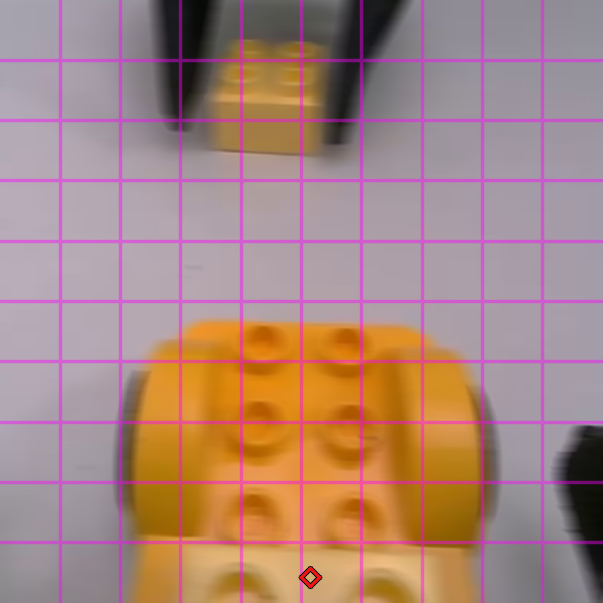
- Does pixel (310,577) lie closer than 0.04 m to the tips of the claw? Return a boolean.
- true
